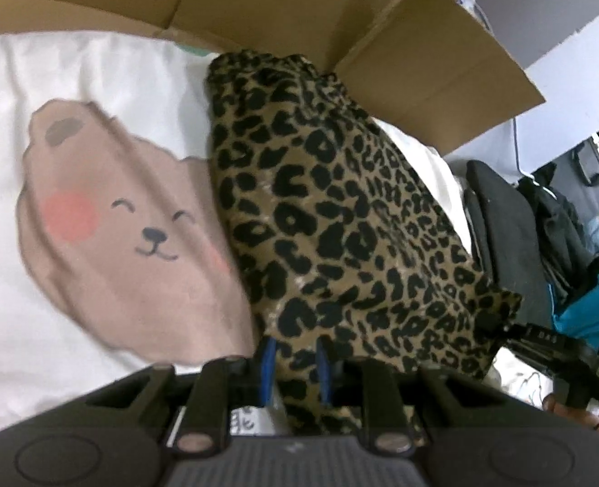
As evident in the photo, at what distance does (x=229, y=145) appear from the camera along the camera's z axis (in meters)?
0.229

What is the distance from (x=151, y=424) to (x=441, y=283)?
0.285 metres

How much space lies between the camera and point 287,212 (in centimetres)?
22.0

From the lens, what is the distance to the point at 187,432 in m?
0.059

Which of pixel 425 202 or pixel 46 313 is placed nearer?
pixel 46 313

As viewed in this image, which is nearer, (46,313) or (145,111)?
(46,313)

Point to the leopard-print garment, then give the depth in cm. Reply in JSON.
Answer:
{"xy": [334, 216], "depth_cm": 22.7}

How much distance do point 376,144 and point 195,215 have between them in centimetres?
17.5

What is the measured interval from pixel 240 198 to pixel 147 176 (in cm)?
6.6

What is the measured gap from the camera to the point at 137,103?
0.229m

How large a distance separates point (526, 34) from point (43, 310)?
1.981ft

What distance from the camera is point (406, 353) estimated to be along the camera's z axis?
24.3 cm

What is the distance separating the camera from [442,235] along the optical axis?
31.5 cm

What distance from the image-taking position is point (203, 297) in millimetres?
190

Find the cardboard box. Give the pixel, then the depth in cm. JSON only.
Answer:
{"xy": [412, 48], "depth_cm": 31.9}

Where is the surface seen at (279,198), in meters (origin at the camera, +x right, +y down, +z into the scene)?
(-0.013, -0.030, 0.221)

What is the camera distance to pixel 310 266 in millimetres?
211

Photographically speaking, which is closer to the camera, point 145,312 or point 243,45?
point 145,312

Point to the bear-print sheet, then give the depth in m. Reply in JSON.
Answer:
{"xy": [116, 225], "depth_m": 0.180}

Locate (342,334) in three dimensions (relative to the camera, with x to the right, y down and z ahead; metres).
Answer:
(0.027, 0.058, 0.209)
